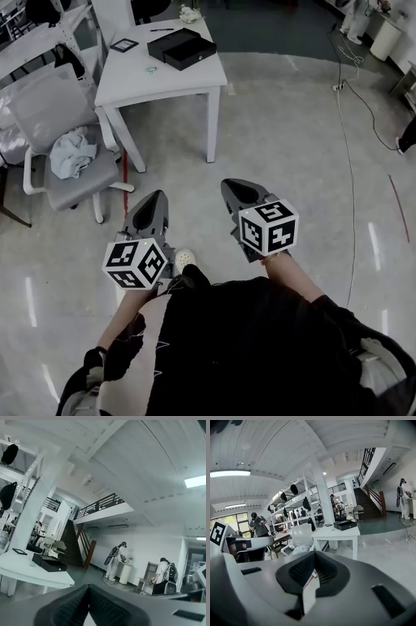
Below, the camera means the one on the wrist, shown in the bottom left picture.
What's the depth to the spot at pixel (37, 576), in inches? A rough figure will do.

18 inches or so.

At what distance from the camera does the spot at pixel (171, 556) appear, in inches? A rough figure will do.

About 105 inches.

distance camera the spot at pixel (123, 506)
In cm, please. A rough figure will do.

It's 346 centimeters away.

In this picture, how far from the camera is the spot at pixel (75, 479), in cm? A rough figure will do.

Estimated at 618 centimeters.

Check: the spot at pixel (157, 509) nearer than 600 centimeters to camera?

Yes.

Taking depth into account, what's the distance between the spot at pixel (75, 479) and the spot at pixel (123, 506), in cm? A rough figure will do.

Around 443 centimeters.

